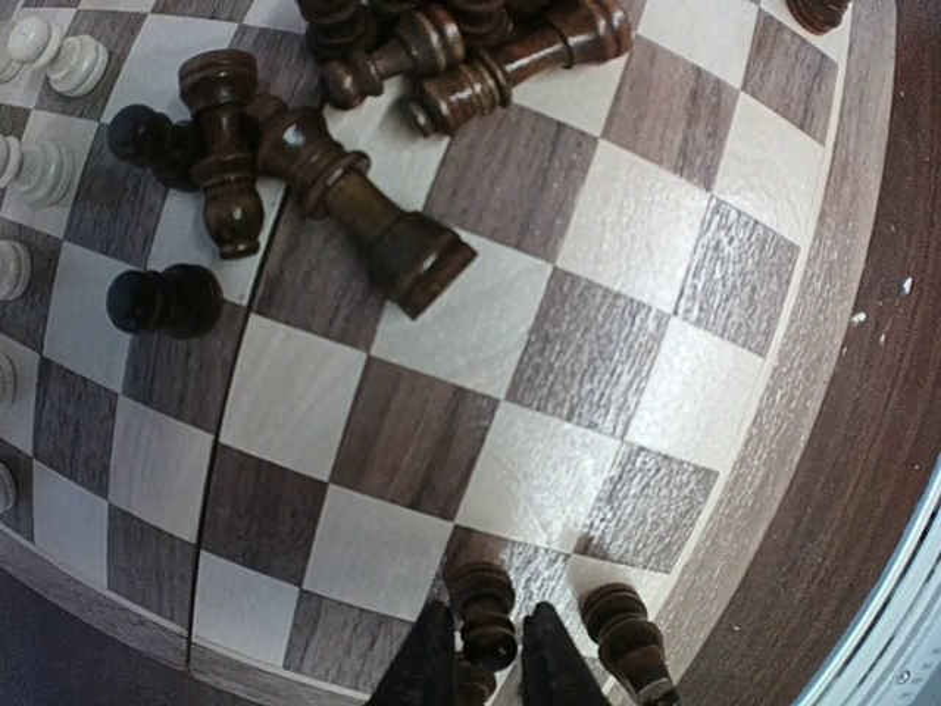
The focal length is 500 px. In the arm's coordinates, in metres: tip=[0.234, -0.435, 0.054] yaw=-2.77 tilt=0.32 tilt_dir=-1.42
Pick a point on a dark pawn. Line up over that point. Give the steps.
Dark pawn: pixel (174, 302)
Where the gripper would land: (489, 624)
Offset right in the image ≈ -0.059 m
Offset up in the image ≈ 0.066 m
Image right, in the arm's axes = (cos(yaw), sin(yaw)) = (cos(-2.77), sin(-2.77)) = (-0.932, -0.363)
Image up, in the arm's axes = (-sin(yaw), cos(yaw)) = (0.363, -0.932)
Move = offset right × image right + offset up × image up = -0.059 × (-0.932, -0.363) + 0.066 × (0.363, -0.932) = (0.079, -0.040) m
Target = tip + move = (0.234, -0.435) + (0.079, -0.040) = (0.313, -0.475) m
Length of the move = √(0.079² + (-0.040)²) = 0.089 m
Lined up before the move (within 0.02 m)? 0.089 ≥ 0.02, so no
